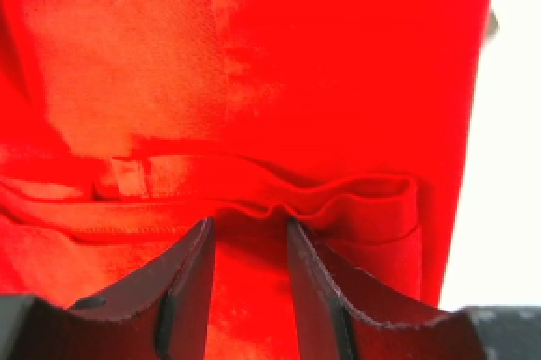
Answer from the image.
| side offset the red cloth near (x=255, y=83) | 0.2 centimeters to the right |
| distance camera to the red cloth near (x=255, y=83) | 13.4 centimeters |
